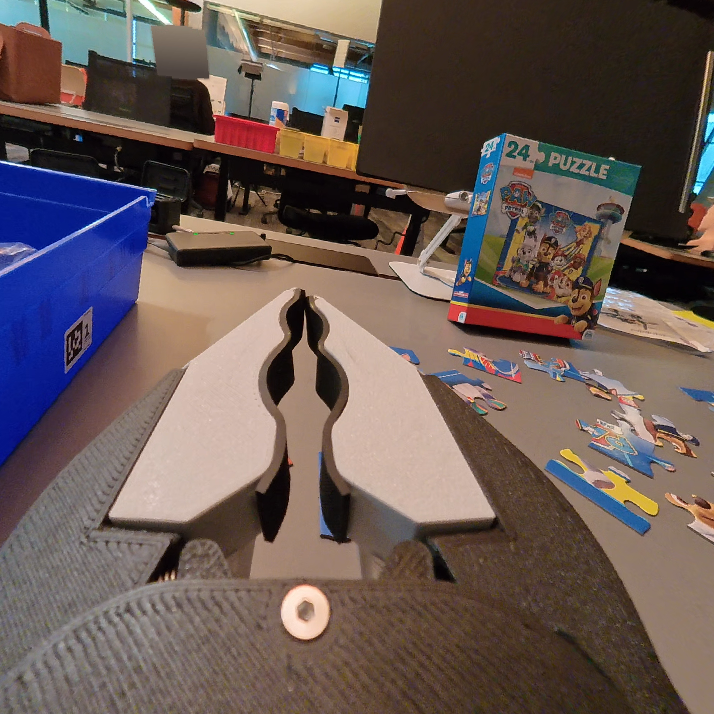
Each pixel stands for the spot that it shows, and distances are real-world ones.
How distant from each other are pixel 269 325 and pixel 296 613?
7.3cm

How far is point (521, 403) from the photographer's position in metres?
0.379

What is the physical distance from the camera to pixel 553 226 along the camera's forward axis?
0.492m

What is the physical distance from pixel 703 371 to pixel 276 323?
664mm

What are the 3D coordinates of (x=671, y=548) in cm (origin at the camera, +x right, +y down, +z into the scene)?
(18.0, 11.0, 26.7)

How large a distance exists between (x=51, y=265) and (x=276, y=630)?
0.200 m

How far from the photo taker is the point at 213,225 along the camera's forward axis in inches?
26.32

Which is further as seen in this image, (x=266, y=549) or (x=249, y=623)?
(x=266, y=549)

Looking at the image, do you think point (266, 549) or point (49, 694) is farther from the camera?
point (266, 549)

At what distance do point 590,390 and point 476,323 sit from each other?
13.1 cm

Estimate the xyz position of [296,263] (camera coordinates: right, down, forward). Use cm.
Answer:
(-9.5, -14.2, 58.8)

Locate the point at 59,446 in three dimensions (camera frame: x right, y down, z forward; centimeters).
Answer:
(-16.0, 4.7, 20.2)

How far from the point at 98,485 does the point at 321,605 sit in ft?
0.140

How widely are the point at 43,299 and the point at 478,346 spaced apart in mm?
409

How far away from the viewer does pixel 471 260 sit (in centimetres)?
48.5

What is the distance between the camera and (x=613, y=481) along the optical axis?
0.310 metres

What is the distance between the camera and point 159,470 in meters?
0.070

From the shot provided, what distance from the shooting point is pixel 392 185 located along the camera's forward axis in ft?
5.947

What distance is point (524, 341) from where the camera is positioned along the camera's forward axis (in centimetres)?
51.7

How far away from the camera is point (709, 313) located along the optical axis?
7.777 feet
